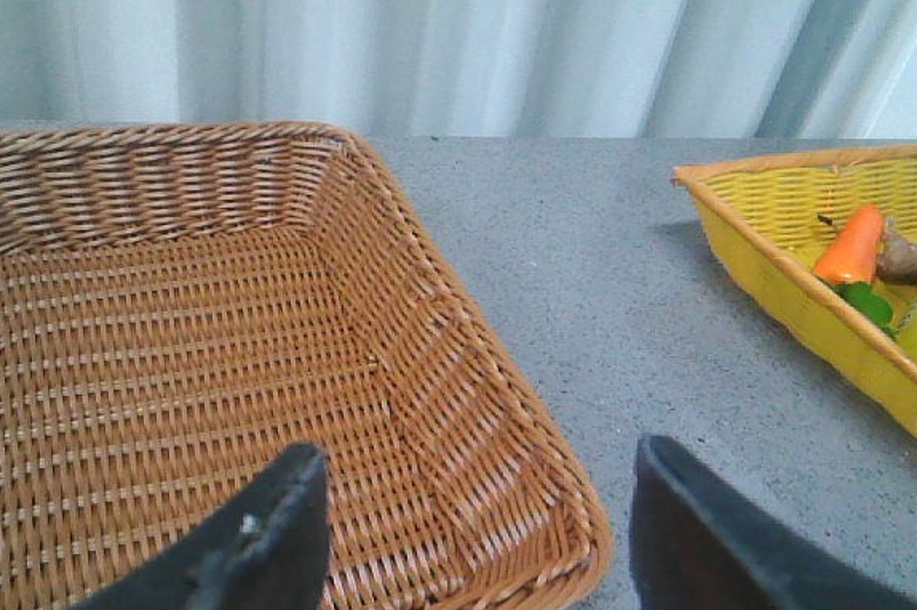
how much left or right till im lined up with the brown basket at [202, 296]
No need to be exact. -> left 139 millimeters
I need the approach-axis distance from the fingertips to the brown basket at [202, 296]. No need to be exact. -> 292 millimeters
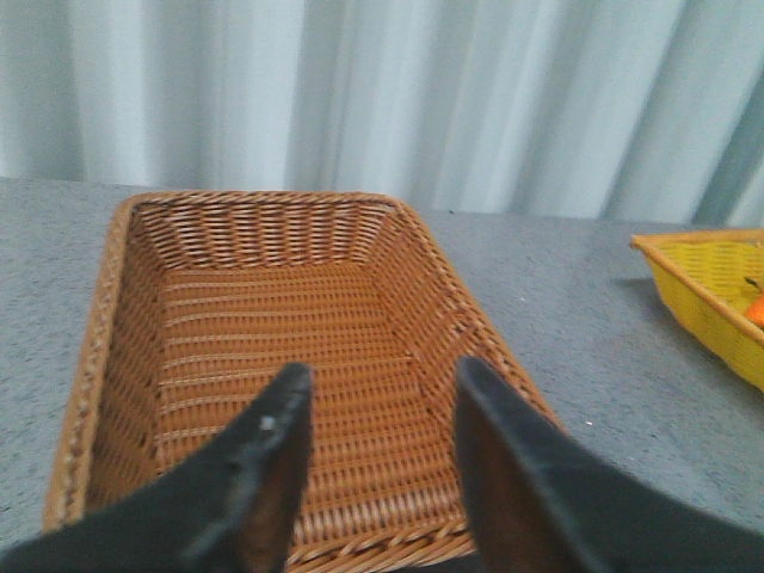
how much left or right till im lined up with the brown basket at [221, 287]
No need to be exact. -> left 119 millimeters
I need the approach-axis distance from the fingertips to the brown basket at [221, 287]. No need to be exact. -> 323 millimeters
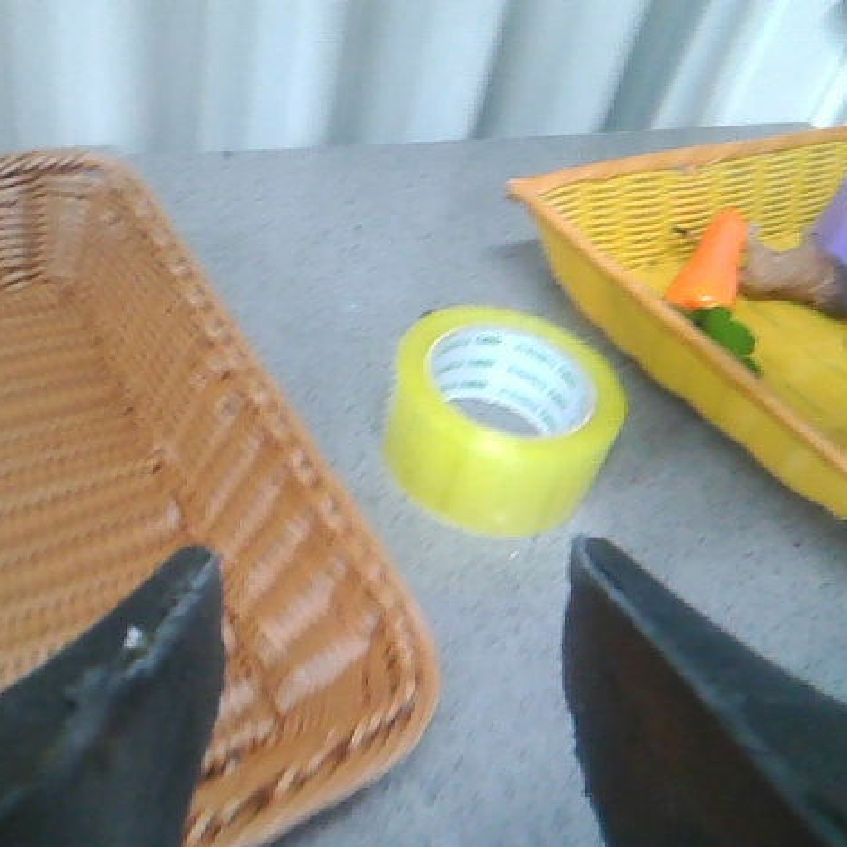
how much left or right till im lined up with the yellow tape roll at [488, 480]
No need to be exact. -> right 46 millimeters
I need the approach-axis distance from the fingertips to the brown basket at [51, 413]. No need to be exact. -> 257 millimeters
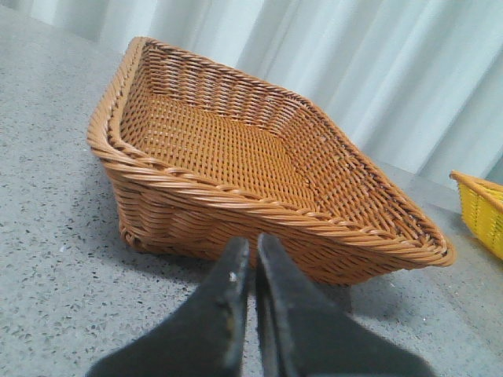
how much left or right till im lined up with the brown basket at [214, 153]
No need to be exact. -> left 32 millimeters
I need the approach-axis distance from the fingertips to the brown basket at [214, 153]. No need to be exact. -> 249 millimeters
